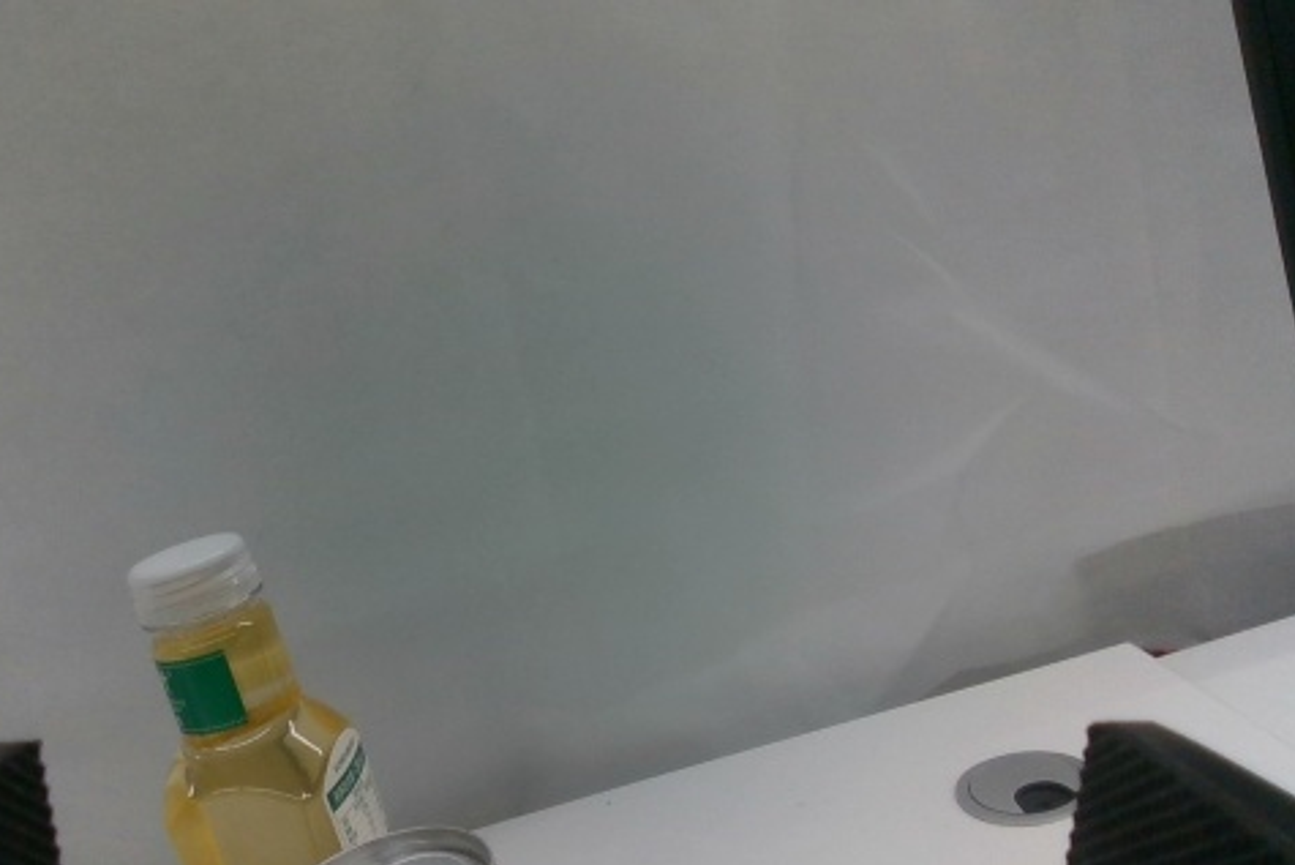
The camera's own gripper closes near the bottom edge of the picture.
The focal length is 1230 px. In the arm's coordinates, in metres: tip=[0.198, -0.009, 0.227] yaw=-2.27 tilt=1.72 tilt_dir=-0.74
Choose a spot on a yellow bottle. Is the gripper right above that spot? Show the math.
Yellow bottle: at (244, 779)
Spot straight below the gripper: below the image
Offset right in the image: about -0.125 m
Offset up in the image: about 0.266 m
Image right, in the arm's axes = (cos(yaw), sin(yaw)) = (cos(-2.27), sin(-2.27)) = (-0.644, -0.765)
Image up, in the arm's axes = (-sin(yaw), cos(yaw)) = (0.765, -0.644)
Move = offset right * image right + offset up * image up = -0.125 * (-0.644, -0.765) + 0.266 * (0.765, -0.644) = (0.284, -0.076) m
Target = tip + move = (0.198, -0.009) + (0.284, -0.076) = (0.482, -0.085) m
Distance to move = sqrt(0.284^2 + (-0.076)^2) = 0.294 m
Lined up (within 0.02 m)? 0.294 >= 0.02, so no
